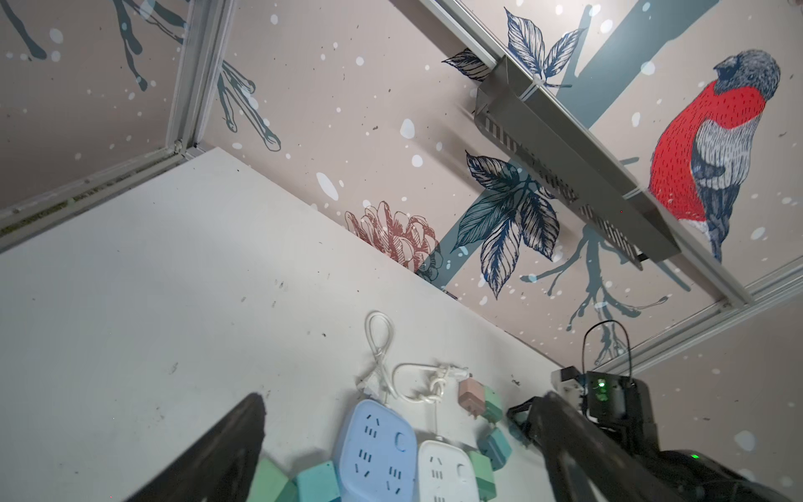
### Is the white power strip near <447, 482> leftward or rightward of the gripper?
right

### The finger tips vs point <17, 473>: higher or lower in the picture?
higher

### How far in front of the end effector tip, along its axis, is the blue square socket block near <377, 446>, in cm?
approx. 13.7 cm

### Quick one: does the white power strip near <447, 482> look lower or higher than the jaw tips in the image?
lower

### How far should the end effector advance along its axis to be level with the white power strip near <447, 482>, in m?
approx. 0.131 m

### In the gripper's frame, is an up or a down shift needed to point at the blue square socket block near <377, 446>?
down

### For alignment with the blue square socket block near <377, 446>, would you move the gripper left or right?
left

